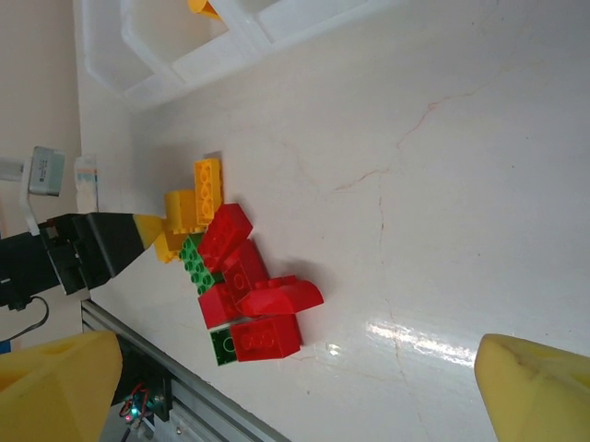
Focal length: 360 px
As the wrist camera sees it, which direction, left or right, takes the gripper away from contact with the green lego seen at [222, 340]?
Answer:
right
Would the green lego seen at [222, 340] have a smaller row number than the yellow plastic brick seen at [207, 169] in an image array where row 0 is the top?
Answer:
no
